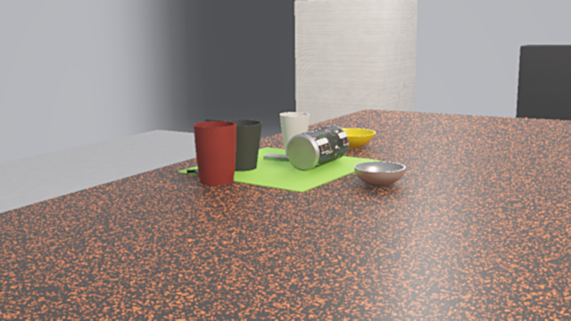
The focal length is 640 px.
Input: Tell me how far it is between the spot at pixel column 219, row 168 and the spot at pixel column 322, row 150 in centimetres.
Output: 19.3 cm.
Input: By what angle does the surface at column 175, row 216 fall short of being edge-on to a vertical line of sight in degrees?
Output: 90 degrees.
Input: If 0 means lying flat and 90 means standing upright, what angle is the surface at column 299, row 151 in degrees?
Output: 90 degrees.
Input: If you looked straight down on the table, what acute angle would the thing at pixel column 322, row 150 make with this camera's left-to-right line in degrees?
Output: 58 degrees.
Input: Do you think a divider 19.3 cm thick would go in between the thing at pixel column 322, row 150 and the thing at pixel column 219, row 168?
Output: No.
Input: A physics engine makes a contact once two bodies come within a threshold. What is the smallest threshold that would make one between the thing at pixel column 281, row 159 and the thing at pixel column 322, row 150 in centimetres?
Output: 2.5 cm.
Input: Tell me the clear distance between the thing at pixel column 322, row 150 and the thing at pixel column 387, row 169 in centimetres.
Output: 8.2 cm.
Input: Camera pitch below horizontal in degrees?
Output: 12 degrees.
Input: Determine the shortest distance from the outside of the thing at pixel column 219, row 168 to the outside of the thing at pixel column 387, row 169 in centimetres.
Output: 19.3 cm.
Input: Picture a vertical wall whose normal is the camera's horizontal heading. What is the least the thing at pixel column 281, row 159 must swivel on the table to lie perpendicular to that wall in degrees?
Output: 68 degrees.
